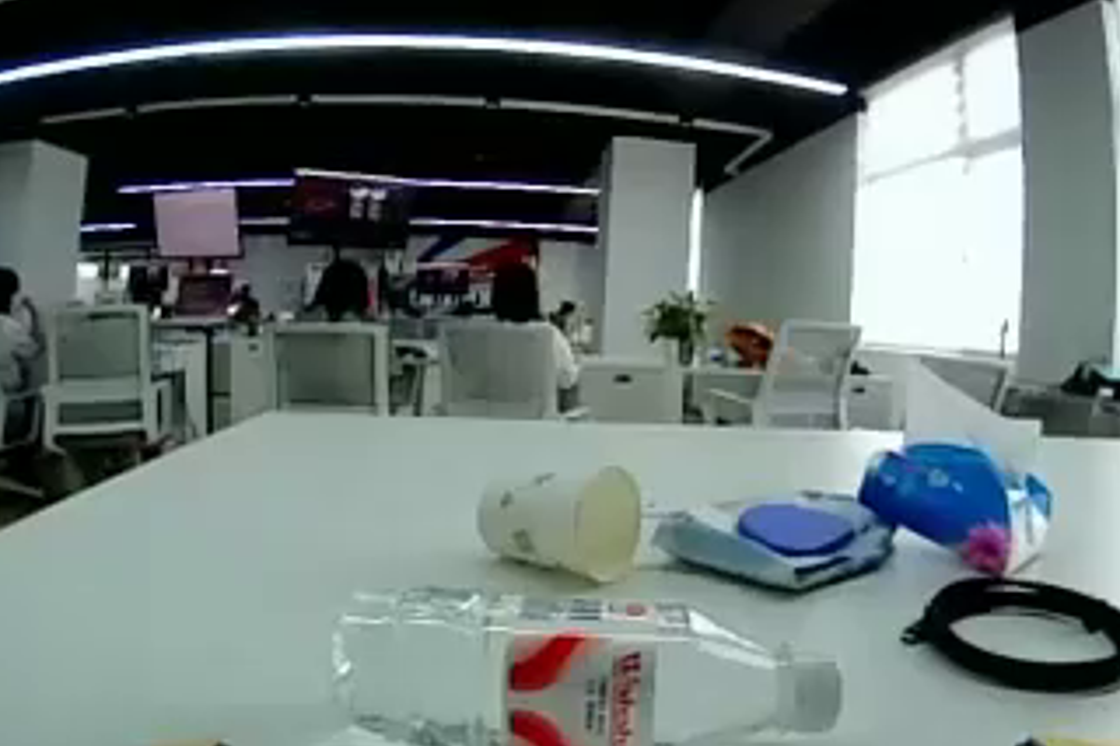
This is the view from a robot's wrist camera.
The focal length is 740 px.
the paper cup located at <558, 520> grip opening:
0.06 metres
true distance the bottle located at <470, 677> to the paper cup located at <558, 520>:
0.21 metres
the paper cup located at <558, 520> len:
0.10 metres
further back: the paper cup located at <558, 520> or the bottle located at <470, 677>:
The paper cup
